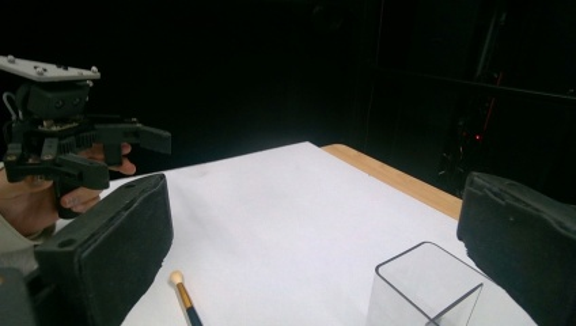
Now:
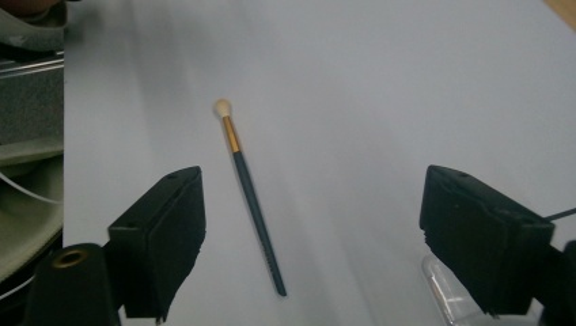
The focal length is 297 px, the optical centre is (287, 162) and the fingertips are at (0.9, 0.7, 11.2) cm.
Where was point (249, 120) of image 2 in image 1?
[199, 283]
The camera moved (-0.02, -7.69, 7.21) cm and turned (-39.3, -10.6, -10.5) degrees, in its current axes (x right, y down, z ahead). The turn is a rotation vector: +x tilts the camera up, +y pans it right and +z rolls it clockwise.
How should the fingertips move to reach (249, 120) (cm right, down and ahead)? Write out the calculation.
In image 1: (199, 283)
Lens distortion: small
With the camera's turn undone = (199, 283) rotated by (39.3, 10.6, 10.5) degrees = (258, 58)
Disparity in y = 58 - 120 = -62 px
Pixels from centre = 58 - 162 = -104 px
Depth = (focal length · move down - pixels from centre · move ahead) / disparity = (297 · (-7.69) - (-104) · 7.21) / (-62) = (-2283.93 - (-749.84)) / (-62) = -1534.09 / (-62) = 24.7 cm
Right of the camera = (x - centre x) · depth / focal length = (249 - 287) · 24.7 / 297 = -3.2 cm
Down from the camera = (y - centre y) · depth / focal length = (120 - 162) · 24.7 / 297 = -3.5 cm
From the fingertips = (right, down, depth) - fingertips = (-3.2, -3.5, 24.7) - (0.9, 0.7, 11.2) = (-4.1, -4.2, 13.5) cm
If I closed now, would that point be between the fingertips? no
